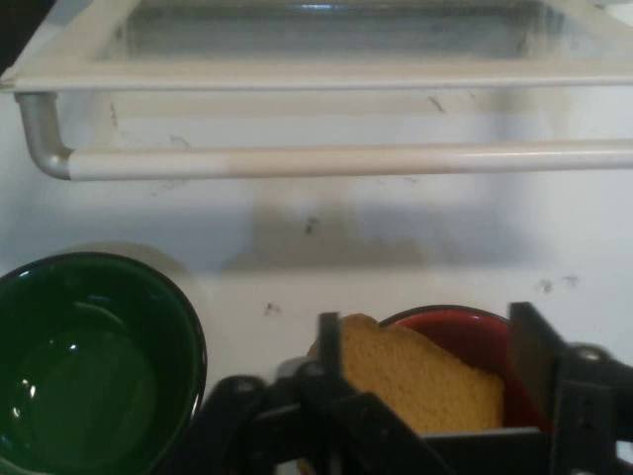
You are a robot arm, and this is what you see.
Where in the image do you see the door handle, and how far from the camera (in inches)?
345,161, 13.4 inches
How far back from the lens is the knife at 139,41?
I'd need a view that shows the knife, and this one doesn't.
